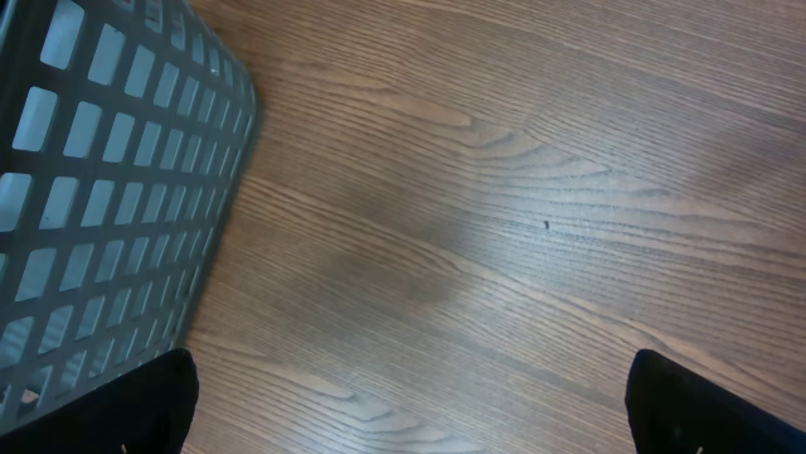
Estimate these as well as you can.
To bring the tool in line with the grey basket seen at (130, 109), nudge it left.
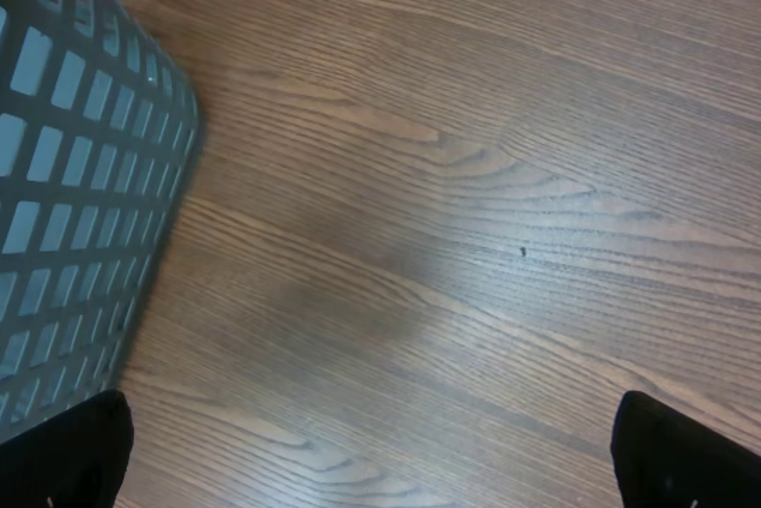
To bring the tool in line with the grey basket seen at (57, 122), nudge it left.
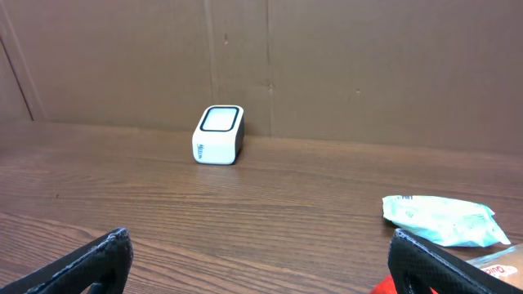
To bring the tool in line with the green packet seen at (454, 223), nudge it right.
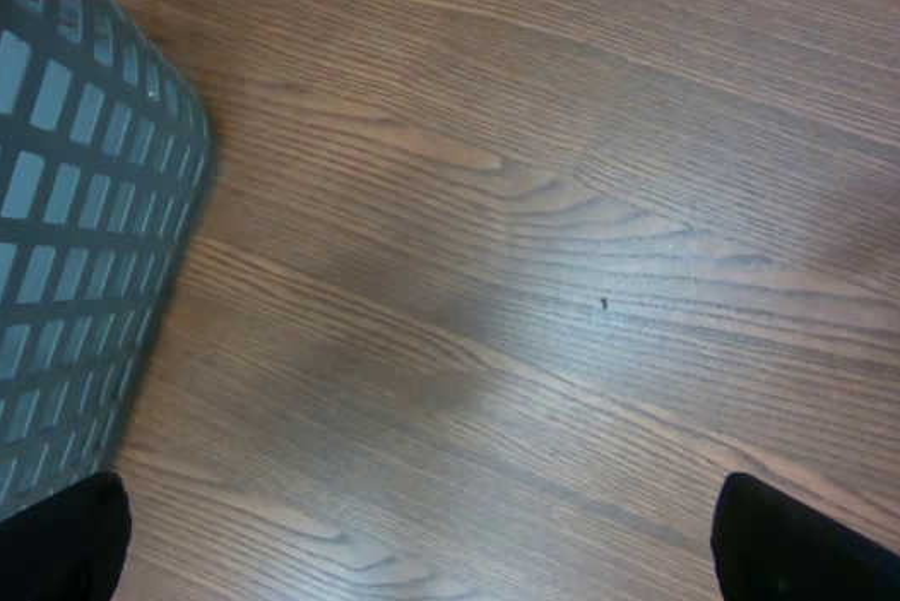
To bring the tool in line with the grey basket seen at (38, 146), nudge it left.
